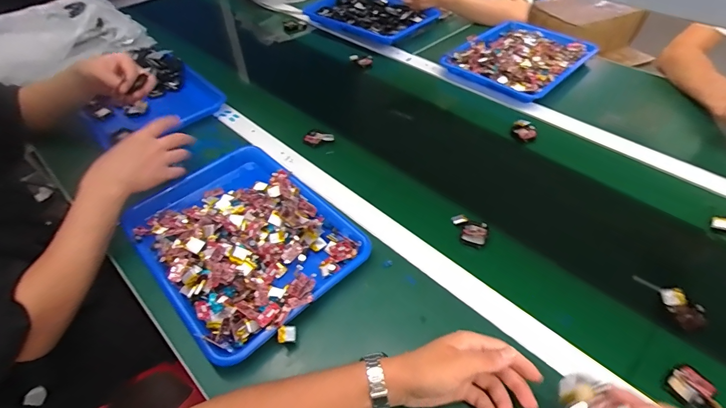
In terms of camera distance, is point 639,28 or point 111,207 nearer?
point 111,207

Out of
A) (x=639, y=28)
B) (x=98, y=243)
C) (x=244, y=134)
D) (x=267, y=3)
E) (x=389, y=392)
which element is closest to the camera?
(x=389, y=392)

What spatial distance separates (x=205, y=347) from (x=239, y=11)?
1.265 m

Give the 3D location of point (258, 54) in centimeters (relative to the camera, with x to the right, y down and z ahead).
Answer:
(-37.4, -53.2, 137.3)

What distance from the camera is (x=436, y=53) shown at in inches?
37.77

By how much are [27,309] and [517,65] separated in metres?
0.928

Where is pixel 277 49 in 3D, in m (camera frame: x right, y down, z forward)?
(-0.294, -0.533, 1.326)

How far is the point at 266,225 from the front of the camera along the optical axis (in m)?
0.554

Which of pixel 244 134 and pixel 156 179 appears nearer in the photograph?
pixel 156 179

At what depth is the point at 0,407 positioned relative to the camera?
0.556m

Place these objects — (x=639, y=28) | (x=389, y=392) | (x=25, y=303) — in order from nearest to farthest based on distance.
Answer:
(x=389, y=392), (x=25, y=303), (x=639, y=28)

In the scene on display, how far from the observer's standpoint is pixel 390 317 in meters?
0.482

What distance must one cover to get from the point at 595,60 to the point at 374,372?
0.901m

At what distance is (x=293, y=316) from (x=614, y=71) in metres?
0.887

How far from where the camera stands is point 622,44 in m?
2.080

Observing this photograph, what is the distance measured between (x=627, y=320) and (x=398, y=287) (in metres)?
0.284

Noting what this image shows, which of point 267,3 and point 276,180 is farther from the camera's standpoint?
point 267,3

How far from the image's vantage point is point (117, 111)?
79.7 centimetres

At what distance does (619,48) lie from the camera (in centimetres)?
209.4

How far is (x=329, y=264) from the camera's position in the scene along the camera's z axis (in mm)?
525

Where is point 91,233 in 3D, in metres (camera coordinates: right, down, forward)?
(-0.367, 0.040, 0.521)

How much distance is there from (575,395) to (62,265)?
60.6cm

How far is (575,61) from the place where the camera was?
838 millimetres
